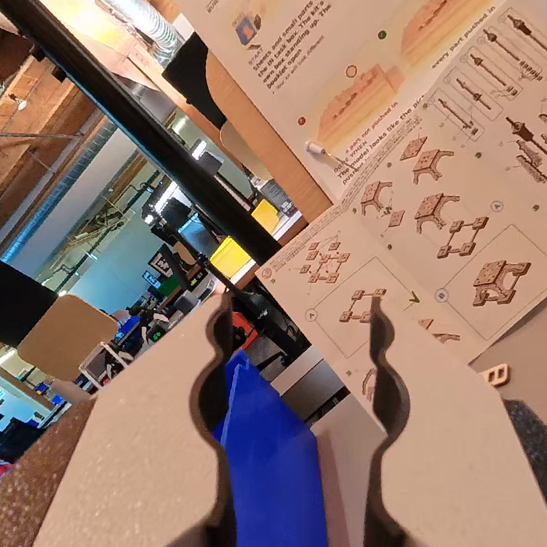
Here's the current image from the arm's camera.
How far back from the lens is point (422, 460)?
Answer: Approximately 7.5 cm.
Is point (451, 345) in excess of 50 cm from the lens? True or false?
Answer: False
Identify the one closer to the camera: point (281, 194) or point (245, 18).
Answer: Point (245, 18).
